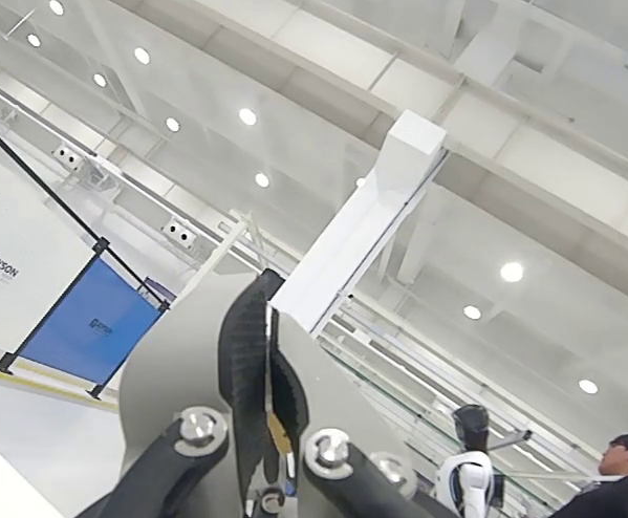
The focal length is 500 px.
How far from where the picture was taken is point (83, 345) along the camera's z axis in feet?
12.98

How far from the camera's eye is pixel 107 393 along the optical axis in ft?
15.10

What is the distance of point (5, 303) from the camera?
304.5 cm

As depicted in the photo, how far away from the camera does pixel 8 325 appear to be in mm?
3173

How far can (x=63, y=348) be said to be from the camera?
376.7cm

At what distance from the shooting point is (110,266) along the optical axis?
374.0 cm

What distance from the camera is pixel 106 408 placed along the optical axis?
430.3 cm

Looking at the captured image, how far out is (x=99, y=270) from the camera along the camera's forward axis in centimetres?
364.9

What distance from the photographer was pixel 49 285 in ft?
10.84

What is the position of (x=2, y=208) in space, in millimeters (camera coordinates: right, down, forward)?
(-1703, -286, 2670)
